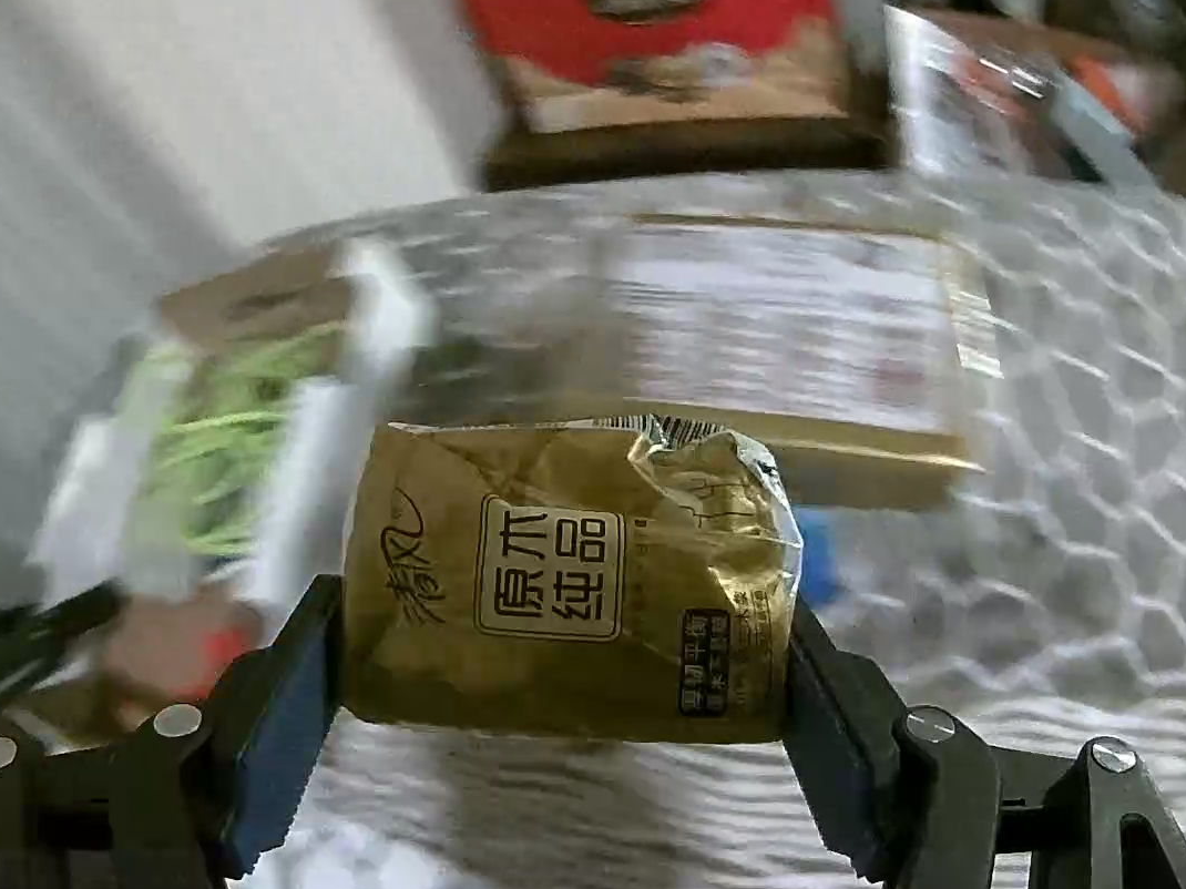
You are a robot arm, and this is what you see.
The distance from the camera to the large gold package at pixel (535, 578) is 3.7 inches.
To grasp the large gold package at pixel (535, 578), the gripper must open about 1.8 inches.
